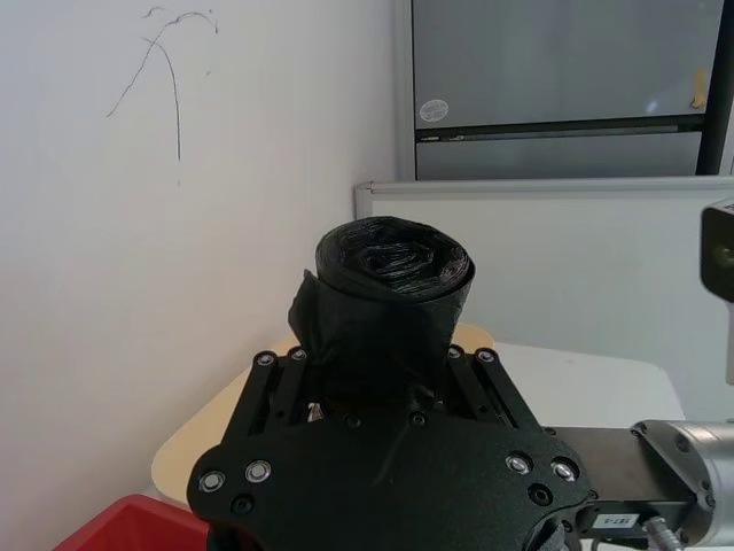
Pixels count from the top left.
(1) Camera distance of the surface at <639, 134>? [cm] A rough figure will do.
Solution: 93 centimeters.
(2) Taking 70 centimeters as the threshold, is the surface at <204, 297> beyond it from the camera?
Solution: Nope.
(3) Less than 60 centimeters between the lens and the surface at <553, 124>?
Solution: Nope.
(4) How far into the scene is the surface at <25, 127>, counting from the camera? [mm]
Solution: 324 millimeters.
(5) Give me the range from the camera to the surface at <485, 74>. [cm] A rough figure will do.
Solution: 98 centimeters.
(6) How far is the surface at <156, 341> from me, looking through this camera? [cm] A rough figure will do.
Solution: 45 centimeters.
